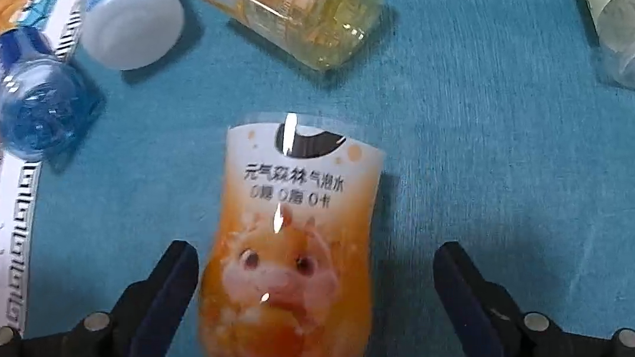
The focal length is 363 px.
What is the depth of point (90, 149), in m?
0.195
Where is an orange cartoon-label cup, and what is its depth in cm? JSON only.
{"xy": [291, 251], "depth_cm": 10.3}
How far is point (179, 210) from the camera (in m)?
0.170
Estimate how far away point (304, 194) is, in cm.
10.8
